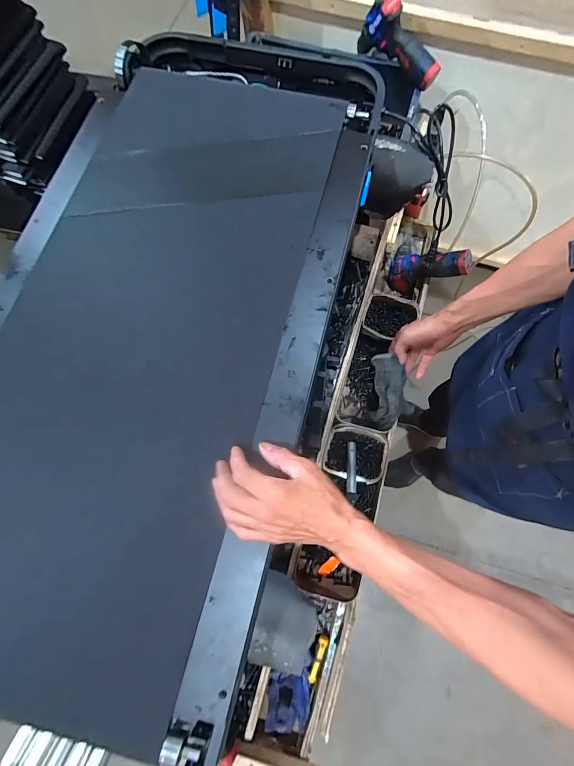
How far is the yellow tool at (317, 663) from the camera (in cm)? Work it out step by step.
Opposite edges: (325, 634), (311, 686)
Actual span across the view ≈ 10.6 cm
Span in pixels = √((325 − 311)² + (686 − 634)²) = 54 px
Focal length ≈ 340 px
Distance = focal length × actual span ÷ span in pixels = 340 × 10.6 ÷ 54 = 66.7 cm
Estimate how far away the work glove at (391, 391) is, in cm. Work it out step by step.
Opposite edges: (389, 352), (389, 429)
Actual span across the view ≈ 14.6 cm
Span in pixels = 429 − 352 = 77 px
Distance = focal length × actual span ÷ span in pixels = 340 × 14.6 ÷ 77 = 64.5 cm
